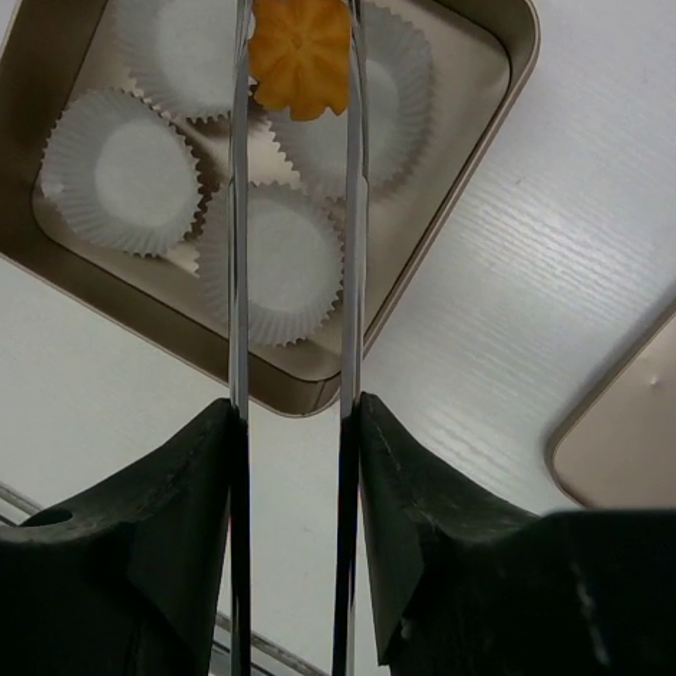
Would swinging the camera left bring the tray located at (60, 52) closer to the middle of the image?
Yes

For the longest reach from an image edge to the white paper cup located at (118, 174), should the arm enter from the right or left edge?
Right

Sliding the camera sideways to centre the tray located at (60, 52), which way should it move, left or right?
Left

